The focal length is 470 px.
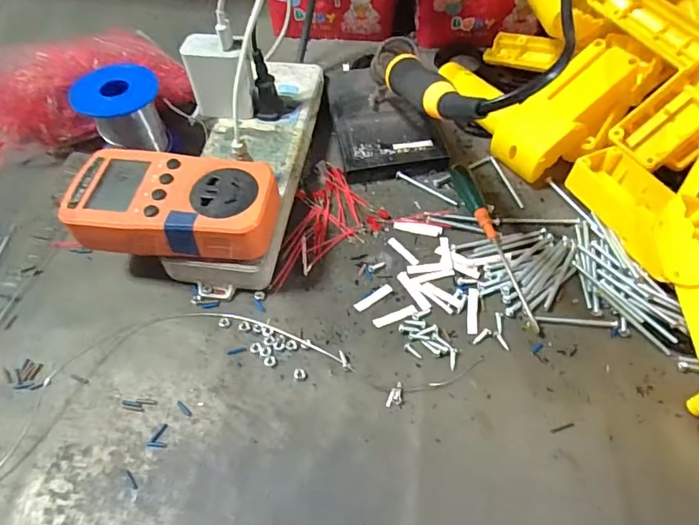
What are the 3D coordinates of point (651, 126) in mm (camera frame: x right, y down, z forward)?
(238, -108, 374)

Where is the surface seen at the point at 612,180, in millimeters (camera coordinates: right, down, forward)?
(206, -64, 370)

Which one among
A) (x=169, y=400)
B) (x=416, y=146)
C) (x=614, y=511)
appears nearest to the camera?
(x=614, y=511)

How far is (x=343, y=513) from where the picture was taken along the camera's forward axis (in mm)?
252

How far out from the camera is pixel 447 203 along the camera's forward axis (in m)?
0.374

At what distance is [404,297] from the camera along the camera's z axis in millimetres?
327

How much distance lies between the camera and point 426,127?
1.339 ft

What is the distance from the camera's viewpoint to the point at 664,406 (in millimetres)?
284

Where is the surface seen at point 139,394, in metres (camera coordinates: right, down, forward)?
(-0.129, 0.081, 0.291)

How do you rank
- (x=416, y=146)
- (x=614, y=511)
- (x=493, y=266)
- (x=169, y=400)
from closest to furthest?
(x=614, y=511), (x=169, y=400), (x=493, y=266), (x=416, y=146)

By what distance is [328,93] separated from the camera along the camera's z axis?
43.1 cm

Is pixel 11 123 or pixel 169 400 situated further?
pixel 11 123

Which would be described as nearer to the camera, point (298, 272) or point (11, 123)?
point (298, 272)

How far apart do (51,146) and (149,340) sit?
22.1 cm

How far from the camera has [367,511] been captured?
252mm

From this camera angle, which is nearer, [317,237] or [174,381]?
[174,381]

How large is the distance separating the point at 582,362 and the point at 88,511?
300 millimetres

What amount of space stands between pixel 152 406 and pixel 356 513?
0.447 feet

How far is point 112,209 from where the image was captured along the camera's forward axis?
28.8 cm

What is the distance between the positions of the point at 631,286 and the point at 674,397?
0.245 ft

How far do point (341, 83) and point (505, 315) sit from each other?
0.263m

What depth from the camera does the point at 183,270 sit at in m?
0.324

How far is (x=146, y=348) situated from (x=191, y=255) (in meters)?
0.068
